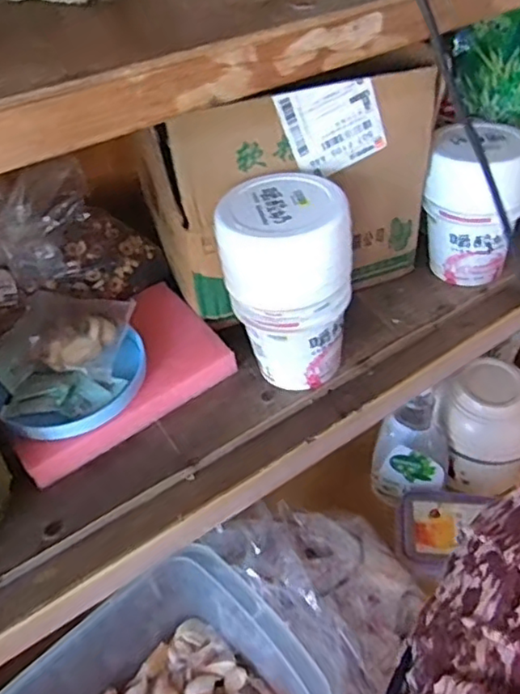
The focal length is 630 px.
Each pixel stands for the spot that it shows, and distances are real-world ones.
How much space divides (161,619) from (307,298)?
0.398 meters

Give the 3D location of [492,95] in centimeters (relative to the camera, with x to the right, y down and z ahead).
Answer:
(23.4, -25.4, 59.5)

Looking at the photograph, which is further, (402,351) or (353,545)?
(353,545)

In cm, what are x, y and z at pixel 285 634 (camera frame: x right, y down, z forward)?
(2.2, 23.1, 53.9)

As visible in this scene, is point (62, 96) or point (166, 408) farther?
point (166, 408)

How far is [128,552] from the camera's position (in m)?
0.449

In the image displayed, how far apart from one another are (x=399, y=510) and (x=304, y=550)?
13.8 cm

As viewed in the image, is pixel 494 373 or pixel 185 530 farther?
pixel 494 373

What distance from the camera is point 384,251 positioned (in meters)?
0.576

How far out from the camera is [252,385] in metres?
0.536

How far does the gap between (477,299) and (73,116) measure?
0.424 metres

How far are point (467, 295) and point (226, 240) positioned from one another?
0.271m

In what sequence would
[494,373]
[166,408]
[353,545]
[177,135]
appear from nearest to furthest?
[177,135] → [166,408] → [353,545] → [494,373]

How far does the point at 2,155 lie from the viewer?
0.262 meters

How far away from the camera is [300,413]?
20.14 inches

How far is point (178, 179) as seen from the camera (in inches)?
18.10

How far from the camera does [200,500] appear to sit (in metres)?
0.469

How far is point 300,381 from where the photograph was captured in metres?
0.517

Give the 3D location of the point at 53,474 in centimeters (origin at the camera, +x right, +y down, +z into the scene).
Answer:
(-15.1, 9.2, 48.3)

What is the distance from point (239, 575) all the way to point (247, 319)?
0.237 metres

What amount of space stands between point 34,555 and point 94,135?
297 mm

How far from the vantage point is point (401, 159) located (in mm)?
513

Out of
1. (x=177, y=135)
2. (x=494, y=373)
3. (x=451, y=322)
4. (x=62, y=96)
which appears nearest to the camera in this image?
(x=62, y=96)
